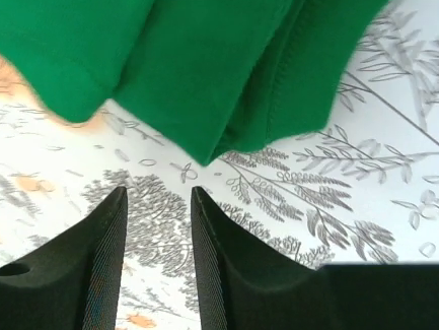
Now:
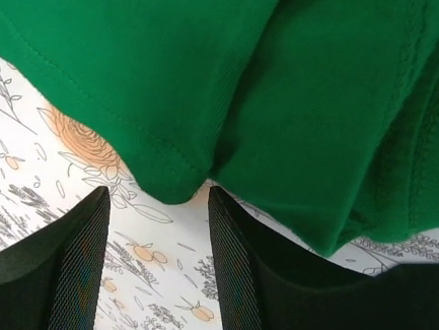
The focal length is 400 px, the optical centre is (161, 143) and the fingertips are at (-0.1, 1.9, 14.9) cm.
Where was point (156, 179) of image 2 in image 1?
[63, 102]
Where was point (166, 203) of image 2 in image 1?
[66, 125]
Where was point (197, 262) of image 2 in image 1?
[83, 187]
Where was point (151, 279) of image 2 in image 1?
[35, 210]
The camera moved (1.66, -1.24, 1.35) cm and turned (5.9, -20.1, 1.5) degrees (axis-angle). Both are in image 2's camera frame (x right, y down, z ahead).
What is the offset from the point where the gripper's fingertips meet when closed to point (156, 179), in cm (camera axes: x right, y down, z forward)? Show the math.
Match in image 1: (63, 102)
Lens distortion: small
Corrected for the turn = (63, 102) rotated by (-5.9, 20.1, -1.5) degrees = (205, 145)
Disparity in x = 205 - 156 = 49 px
Pixels from centre = 205 - 161 = 44 px
Depth = (focal length * move right - pixels from centre * move ahead) / disparity = (400 * 1.66 - 44 * 1.35) / 49 = (664 - 59.4) / 49 = 604.6 / 49 = 12.3 cm
Right of the camera = (x - centre x) * depth / focal length = (156 - 161) * 12.3 / 400 = -0.2 cm
Down from the camera = (y - centre y) * depth / focal length = (179 - 143) * 12.3 / 400 = 1.1 cm
Offset = (right, down, depth) - fingertips = (-0.2, 1.1, 12.3) - (-0.1, 1.9, 14.9) = (-0.1, -0.8, -2.6) cm
Would the fingertips close on that exact spot? no
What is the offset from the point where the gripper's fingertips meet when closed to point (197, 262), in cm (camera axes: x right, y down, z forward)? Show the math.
Match in image 1: (83, 187)
Lens distortion: small
Corrected for the turn = (83, 187) rotated by (-5.9, 20.1, -1.5) degrees = (227, 230)
Disparity in y = 230 - 262 = -32 px
Pixels from centre = 230 - 143 = 87 px
Depth = (focal length * move down - pixels from centre * move ahead) / disparity = (400 * (-1.24) - 87 * 1.35) / (-32) = (-496 - 117.45) / (-32) = -613.45 / (-32) = 19.2 cm
Right of the camera = (x - centre x) * depth / focal length = (197 - 161) * 19.2 / 400 = 1.7 cm
Down from the camera = (y - centre y) * depth / focal length = (262 - 143) * 19.2 / 400 = 5.7 cm
Offset = (right, down, depth) - fingertips = (1.7, 5.7, 19.2) - (-0.1, 1.9, 14.9) = (1.8, 3.8, 4.3) cm
Would the fingertips close on that exact spot? no
